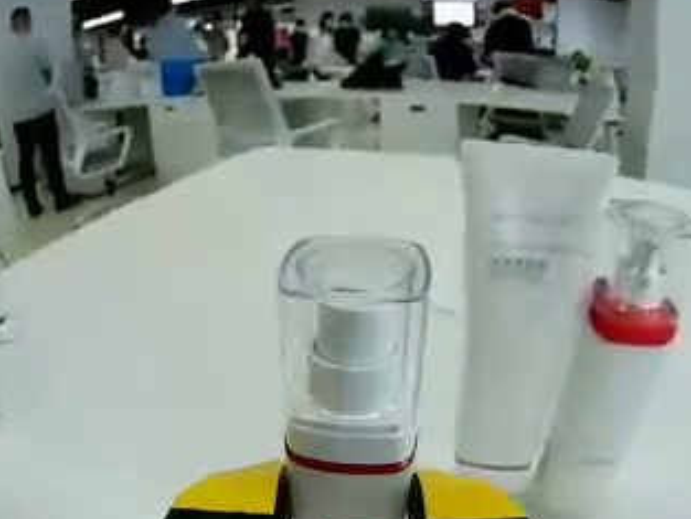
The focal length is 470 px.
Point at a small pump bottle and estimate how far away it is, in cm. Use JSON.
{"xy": [349, 292], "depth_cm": 8.5}
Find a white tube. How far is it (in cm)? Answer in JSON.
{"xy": [537, 199], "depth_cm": 15.7}
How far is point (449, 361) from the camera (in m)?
0.343
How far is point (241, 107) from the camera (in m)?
1.859
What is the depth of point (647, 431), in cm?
25.0
